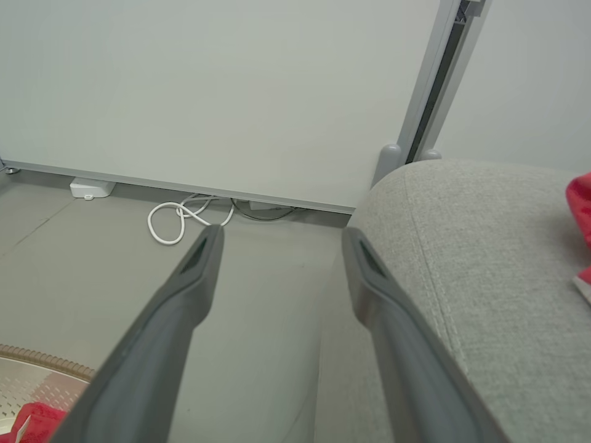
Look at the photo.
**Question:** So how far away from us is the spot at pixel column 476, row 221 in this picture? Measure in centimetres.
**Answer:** I'd estimate 21.7 cm.

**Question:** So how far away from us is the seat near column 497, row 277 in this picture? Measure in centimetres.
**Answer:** I'd estimate 17.3 cm.

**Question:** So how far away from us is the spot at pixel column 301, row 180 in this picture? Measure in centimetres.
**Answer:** I'd estimate 66.5 cm.

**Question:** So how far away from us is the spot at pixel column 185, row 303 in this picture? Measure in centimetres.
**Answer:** I'd estimate 7.4 cm.

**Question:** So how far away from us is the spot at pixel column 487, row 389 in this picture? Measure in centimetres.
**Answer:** I'd estimate 13.0 cm.

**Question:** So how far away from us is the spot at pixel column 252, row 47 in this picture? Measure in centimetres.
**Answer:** I'd estimate 51.4 cm.

